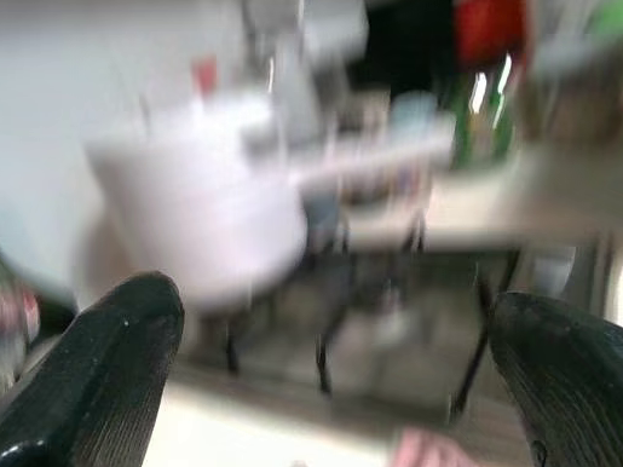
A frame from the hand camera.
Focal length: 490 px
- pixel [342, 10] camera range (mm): 804
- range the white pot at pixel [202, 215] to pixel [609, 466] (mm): 331
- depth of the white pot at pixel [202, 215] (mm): 371
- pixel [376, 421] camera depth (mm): 322
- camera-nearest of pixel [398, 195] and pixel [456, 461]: pixel [456, 461]
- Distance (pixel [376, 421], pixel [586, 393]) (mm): 271
